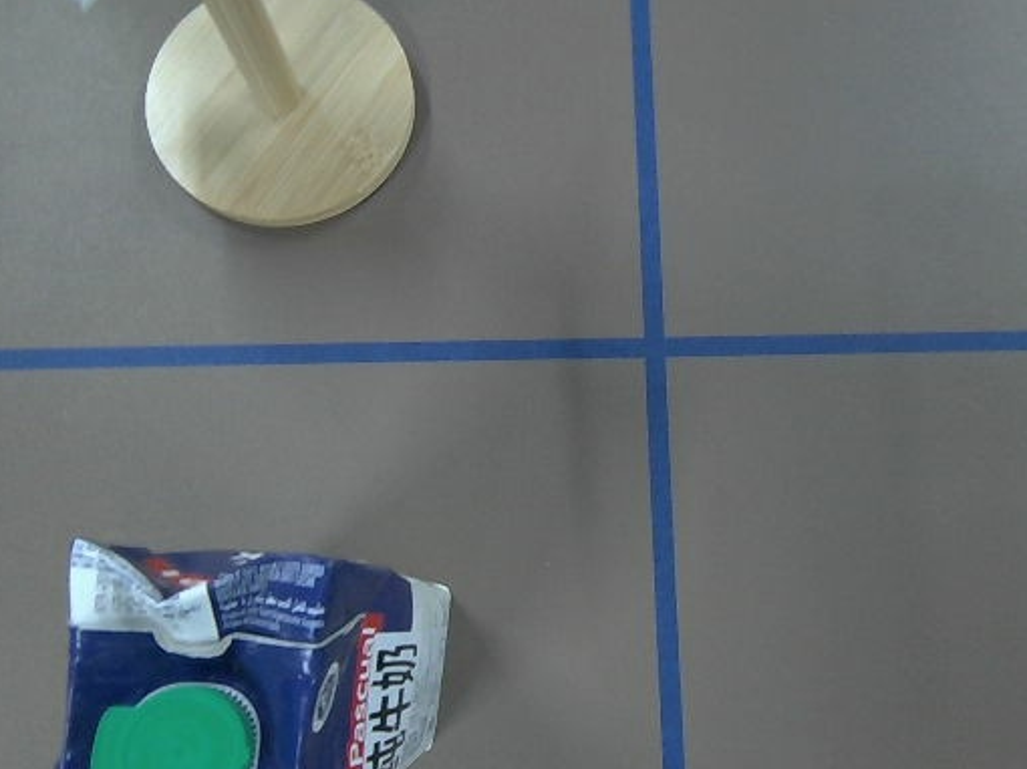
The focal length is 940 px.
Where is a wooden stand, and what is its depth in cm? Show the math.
Position in the image: (278, 89)
Endpoints: (145, 103), (413, 103)
Size in pixels = 413 - 145 = 268 px
Real size ≈ 12.8 cm
Depth = focal length * real size / size in pixels = 940 * 12.8 / 268 = 44.9 cm
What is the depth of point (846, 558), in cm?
44.0
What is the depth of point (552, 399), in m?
0.446
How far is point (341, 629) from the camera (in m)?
0.248
